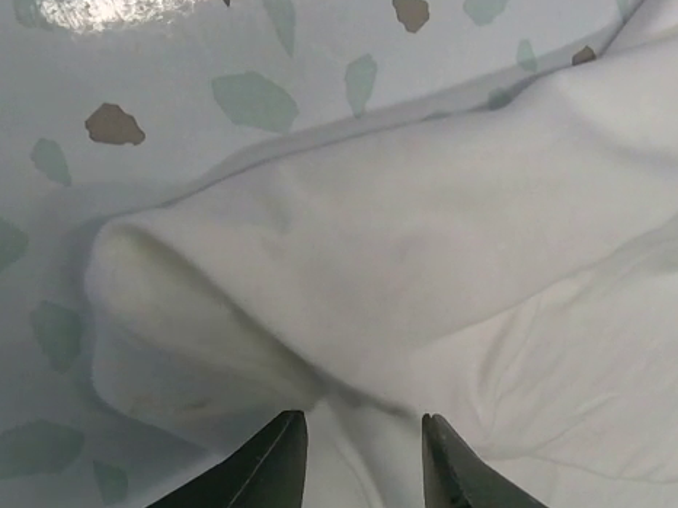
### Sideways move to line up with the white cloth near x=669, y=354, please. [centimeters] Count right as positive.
+13.6

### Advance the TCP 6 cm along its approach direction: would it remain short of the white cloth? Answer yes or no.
Yes.

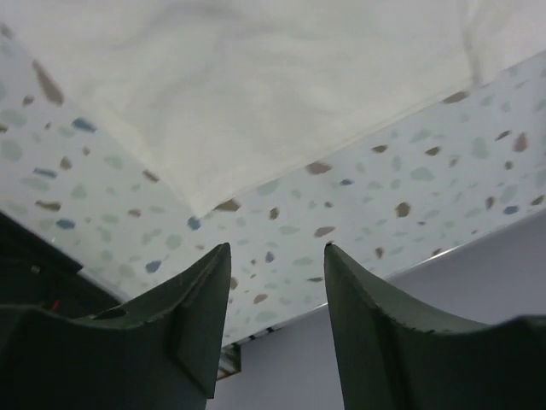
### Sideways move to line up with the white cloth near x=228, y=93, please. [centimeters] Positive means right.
-3.7

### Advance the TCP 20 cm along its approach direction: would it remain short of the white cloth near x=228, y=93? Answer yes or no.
No.

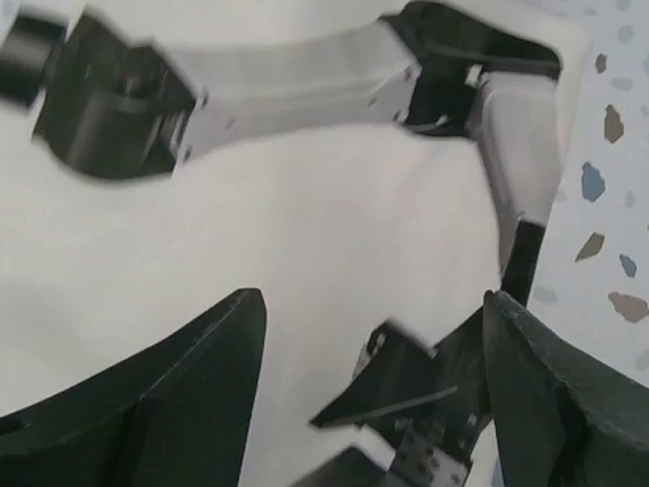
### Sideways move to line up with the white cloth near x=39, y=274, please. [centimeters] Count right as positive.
-13.4

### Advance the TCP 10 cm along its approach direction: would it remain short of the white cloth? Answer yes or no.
No.

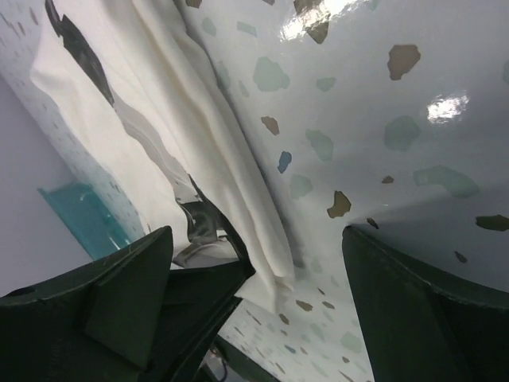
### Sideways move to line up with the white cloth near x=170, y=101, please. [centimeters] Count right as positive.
-4.0

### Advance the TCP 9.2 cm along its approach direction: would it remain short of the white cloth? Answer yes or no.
No.

